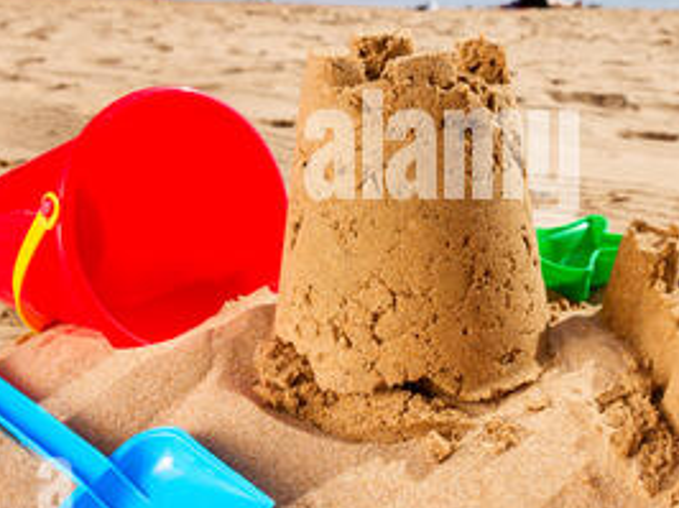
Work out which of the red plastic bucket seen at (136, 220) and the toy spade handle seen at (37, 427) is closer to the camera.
The toy spade handle is nearer the lens.
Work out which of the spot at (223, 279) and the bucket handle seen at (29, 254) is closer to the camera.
The bucket handle seen at (29, 254) is nearer the lens.
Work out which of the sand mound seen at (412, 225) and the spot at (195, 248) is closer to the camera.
The sand mound seen at (412, 225) is nearer the lens.
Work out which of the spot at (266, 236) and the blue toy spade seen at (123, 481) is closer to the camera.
The blue toy spade seen at (123, 481) is nearer the lens.
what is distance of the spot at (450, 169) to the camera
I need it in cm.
It's roughly 52.5 centimetres from the lens.
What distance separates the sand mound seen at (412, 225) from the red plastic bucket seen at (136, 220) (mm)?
Best guess: 235 millimetres.
